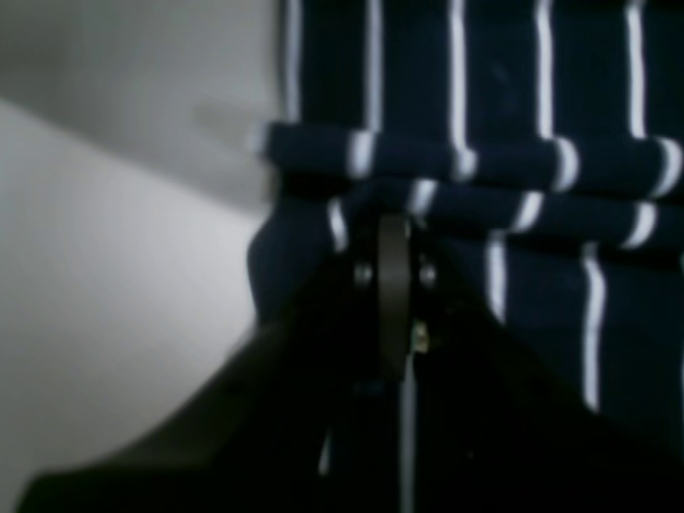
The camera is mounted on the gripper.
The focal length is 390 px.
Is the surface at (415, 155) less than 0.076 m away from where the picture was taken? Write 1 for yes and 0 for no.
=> 0
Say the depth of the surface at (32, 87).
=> Depth: 0.168 m.
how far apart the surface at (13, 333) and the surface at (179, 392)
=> Best guess: 0.074 m.
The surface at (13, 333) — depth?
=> Estimated at 0.159 m.
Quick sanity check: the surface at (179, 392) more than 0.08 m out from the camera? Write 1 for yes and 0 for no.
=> 1
